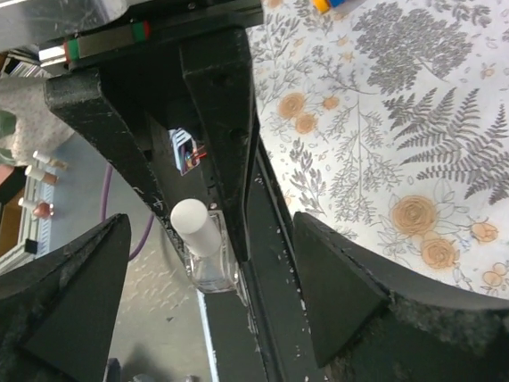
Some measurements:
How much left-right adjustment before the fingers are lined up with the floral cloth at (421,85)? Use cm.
right: 22.3 cm
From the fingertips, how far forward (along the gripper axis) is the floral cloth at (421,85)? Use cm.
25.3 cm
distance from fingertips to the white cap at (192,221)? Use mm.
10 mm
